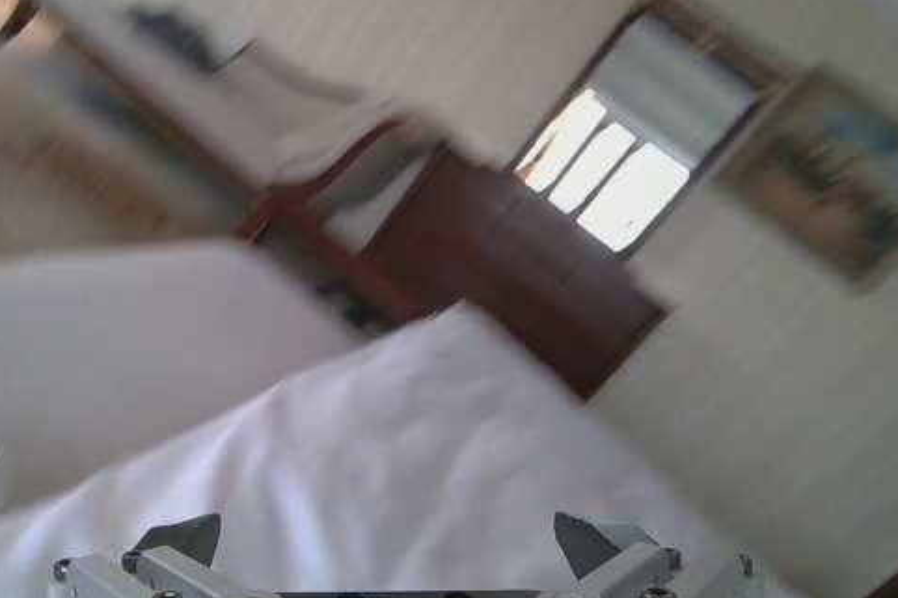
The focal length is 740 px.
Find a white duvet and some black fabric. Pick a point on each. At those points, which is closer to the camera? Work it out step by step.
White duvet: at (414, 462), depth ≈ 85.5 cm
Black fabric: at (166, 25), depth ≈ 345.8 cm
Compare the depths: 85.5 < 345.8
Answer: white duvet
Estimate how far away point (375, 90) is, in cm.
354.8
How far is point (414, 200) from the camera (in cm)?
313.5
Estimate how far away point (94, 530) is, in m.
0.487
